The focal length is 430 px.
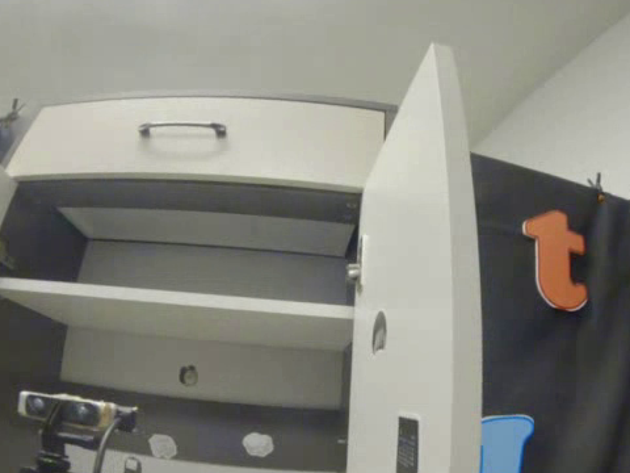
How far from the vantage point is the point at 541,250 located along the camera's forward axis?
85.2 centimetres

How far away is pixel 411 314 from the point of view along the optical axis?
0.23 m

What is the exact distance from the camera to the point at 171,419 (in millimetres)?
614

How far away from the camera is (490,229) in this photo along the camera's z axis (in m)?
0.86

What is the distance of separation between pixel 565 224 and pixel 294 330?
0.77 metres

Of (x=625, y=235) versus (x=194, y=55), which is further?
(x=194, y=55)

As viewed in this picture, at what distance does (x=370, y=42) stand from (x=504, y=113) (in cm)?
83.4

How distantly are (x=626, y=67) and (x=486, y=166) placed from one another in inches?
40.31

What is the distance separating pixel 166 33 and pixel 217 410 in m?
1.73

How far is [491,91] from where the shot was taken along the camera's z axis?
1.86 m

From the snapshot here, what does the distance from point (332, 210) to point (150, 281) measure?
36.8 cm

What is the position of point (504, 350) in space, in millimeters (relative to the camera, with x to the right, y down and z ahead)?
(376, 246, 743)

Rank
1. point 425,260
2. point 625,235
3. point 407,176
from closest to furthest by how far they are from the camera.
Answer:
point 425,260
point 407,176
point 625,235

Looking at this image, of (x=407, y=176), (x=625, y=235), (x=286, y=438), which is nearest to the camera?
(x=407, y=176)

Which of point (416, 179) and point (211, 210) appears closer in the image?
point (416, 179)

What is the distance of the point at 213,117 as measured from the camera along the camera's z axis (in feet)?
1.77

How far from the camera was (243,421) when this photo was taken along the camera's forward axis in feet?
2.06

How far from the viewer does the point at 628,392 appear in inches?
27.66

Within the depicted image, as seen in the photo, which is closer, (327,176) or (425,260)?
(425,260)

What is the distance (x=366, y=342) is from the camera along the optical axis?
33.2 centimetres

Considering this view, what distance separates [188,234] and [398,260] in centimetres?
46.9

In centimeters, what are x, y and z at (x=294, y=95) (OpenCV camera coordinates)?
(-3.4, -23.4, 58.3)

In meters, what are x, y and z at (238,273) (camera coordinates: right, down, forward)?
(-0.132, 0.070, 0.714)
